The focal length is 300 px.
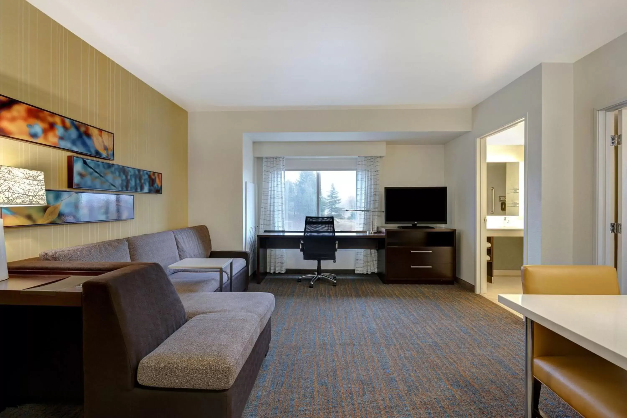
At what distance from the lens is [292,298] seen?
380 centimetres

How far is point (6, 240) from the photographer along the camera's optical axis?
188cm

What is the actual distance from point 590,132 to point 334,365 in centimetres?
307

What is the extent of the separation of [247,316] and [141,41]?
8.02 feet

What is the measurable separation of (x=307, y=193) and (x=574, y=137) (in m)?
3.59

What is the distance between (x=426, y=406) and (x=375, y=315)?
4.87 ft

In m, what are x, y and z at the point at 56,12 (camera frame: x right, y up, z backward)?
(-1.83, 1.40, -2.12)

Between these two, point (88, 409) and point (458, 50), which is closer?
point (88, 409)

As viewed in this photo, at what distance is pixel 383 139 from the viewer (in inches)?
189

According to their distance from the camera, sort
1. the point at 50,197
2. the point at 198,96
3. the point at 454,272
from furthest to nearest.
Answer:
the point at 454,272
the point at 198,96
the point at 50,197

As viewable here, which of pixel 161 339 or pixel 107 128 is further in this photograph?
pixel 107 128

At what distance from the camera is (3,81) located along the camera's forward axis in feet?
6.01

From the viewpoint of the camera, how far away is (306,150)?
500 centimetres

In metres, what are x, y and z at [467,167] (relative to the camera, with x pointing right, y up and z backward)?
(2.25, 0.61, -4.35)

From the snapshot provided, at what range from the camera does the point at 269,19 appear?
222cm

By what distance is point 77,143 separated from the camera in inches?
93.5

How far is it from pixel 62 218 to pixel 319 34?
2439 mm

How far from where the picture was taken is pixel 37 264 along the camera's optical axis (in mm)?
1794

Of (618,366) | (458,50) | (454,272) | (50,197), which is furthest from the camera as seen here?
(454,272)

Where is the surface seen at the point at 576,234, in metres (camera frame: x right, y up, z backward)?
(2.50, -0.24, -2.83)

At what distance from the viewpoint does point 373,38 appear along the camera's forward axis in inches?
97.5

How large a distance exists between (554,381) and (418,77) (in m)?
2.92
